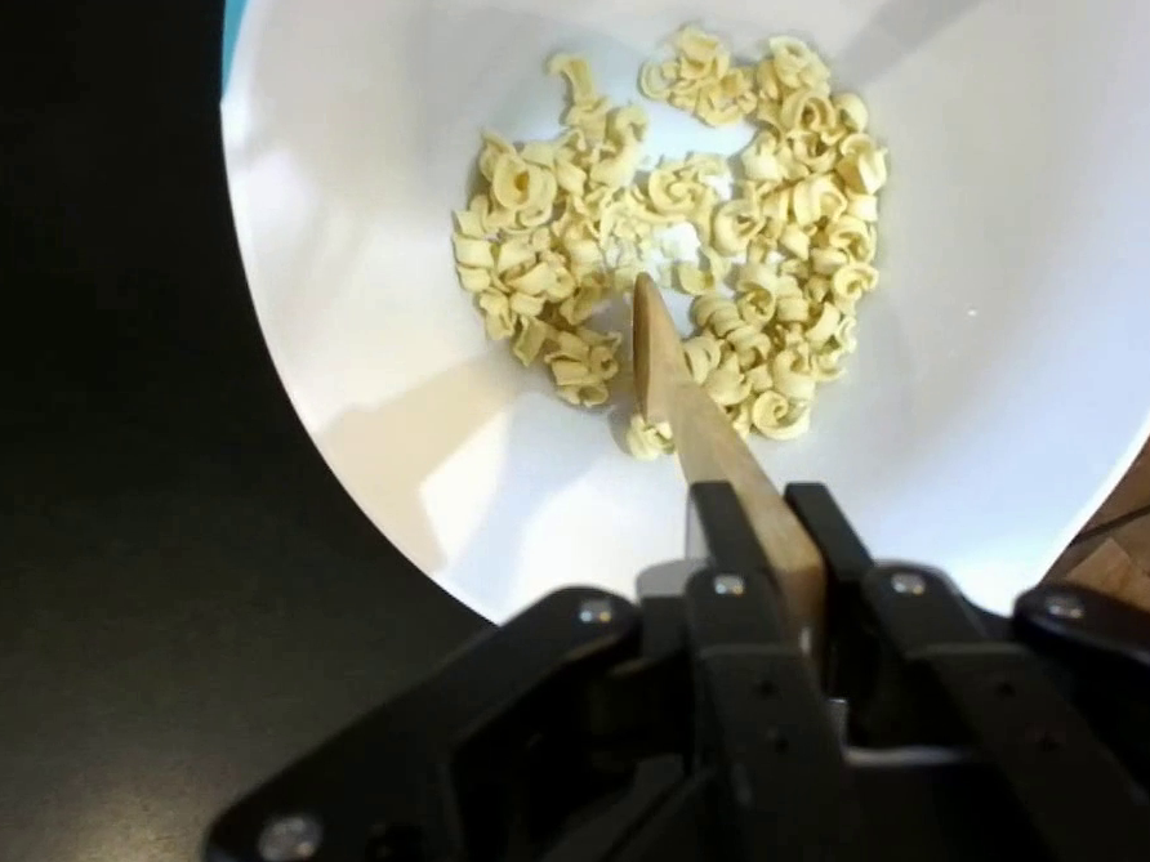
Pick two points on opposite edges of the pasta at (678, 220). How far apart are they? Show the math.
Real size ~ 16.2 cm
Edges: (469, 185), (876, 254)
Size in the image = sqrt((876 - 469)**2 + (254 - 185)**2) = 413 px
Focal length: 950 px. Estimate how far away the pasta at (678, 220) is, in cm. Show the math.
Depth = focal length * real size / size in the image = 950 * 16.2 / 413 = 37.3 cm
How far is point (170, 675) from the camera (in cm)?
46.2
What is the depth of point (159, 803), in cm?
47.8
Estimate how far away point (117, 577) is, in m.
0.449
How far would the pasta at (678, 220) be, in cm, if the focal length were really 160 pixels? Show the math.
Depth = focal length * real size / size in the image = 160 * 16.2 / 413 = 6.3 cm
